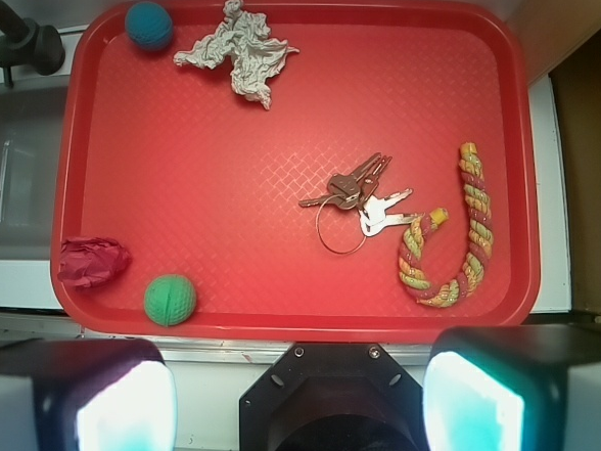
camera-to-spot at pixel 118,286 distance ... 0.29 metres
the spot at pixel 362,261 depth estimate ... 0.30 metres
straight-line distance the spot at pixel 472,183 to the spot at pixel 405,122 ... 0.08 metres
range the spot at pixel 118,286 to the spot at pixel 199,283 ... 0.08 metres
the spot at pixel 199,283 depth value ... 0.29 metres
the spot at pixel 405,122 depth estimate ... 0.32 metres
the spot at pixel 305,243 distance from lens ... 0.30 metres
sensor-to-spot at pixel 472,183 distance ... 0.30 metres
